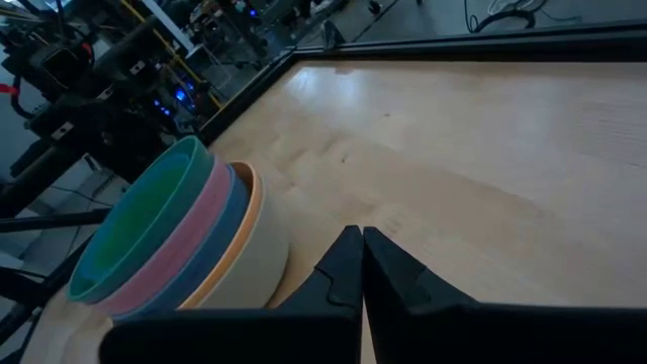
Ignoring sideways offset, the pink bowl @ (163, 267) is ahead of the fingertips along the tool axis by 78 mm.
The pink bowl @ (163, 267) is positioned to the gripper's left.
